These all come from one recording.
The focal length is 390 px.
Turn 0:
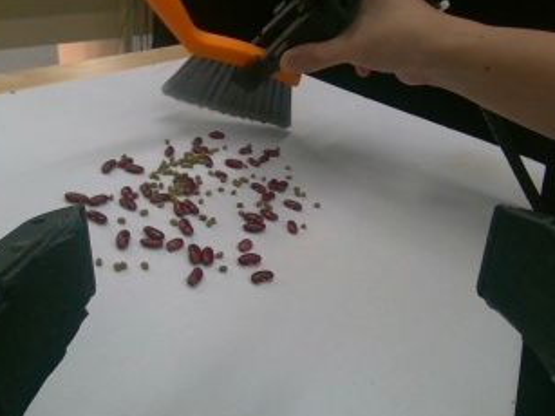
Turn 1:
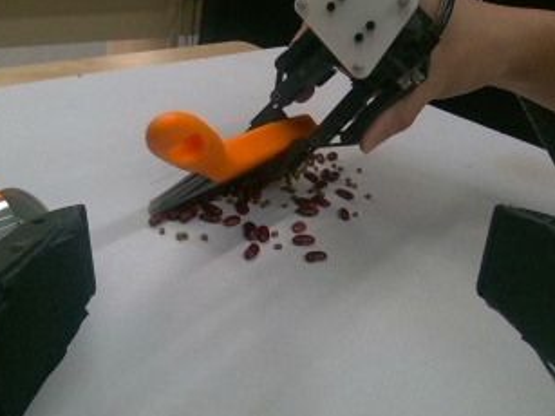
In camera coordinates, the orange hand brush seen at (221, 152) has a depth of 22.6 centimetres.
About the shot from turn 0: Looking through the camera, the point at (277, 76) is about 37.3 centimetres away.
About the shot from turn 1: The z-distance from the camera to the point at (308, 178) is 34.4 centimetres.
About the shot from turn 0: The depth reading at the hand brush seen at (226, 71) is 39.4 centimetres.
